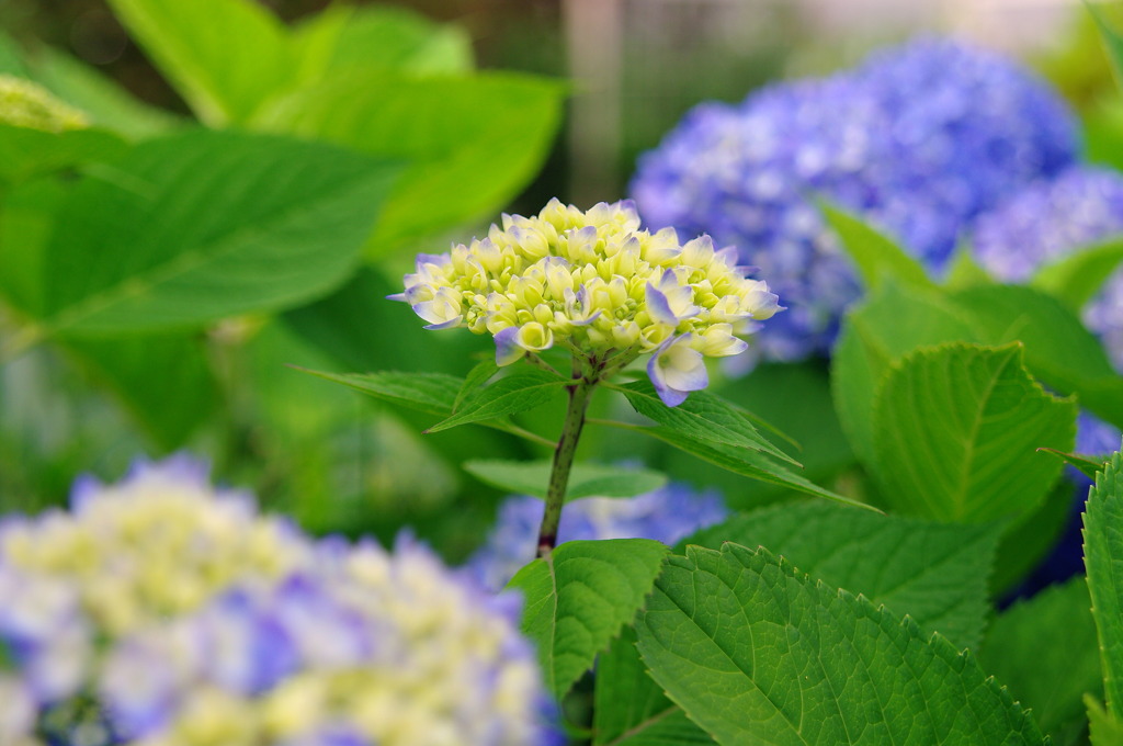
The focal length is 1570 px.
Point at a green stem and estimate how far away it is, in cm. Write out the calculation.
Location: (565, 460)
Endpoints: (543, 556), (578, 365)
Span in the image = sqrt((578 - 543)**2 + (556 - 365)**2) = 194 px
True span ~ 4.0 cm
Distance = focal length * true span / span in the image = 1570 * 4.0 / 194 = 32.4 cm
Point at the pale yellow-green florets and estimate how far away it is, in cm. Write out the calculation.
Location: (596, 291)
Endpoints: (410, 274), (778, 308)
Span in the image = sqrt((778 - 410)**2 + (308 - 274)**2) = 370 px
True span ~ 7.4 cm
Distance = focal length * true span / span in the image = 1570 * 7.4 / 370 = 31.4 cm
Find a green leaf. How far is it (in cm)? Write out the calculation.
Location: (208, 232)
Endpoints: (44, 272), (387, 184)
Span in the image = sqrt((387 - 44)**2 + (272 - 184)**2) = 354 px
True span ~ 10.7 cm
Distance = focal length * true span / span in the image = 1570 * 10.7 / 354 = 47.5 cm
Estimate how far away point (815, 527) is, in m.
0.349
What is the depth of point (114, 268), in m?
0.481
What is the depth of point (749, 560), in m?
0.307
